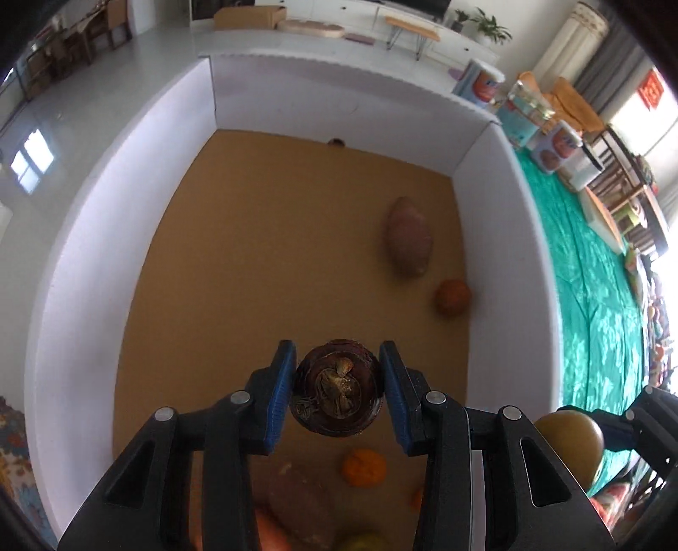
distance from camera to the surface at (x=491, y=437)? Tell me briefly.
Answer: The camera is 6.4 cm from the surface at (x=491, y=437).
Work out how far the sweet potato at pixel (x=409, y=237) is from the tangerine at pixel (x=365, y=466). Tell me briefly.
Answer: roughly 17.4 cm
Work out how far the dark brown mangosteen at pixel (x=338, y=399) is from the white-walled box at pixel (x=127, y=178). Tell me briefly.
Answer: Roughly 18.8 cm in a straight line.
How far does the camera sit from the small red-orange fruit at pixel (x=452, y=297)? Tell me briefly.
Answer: It's about 19.8 cm away.
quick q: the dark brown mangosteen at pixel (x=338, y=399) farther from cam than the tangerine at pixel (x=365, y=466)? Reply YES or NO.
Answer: NO.
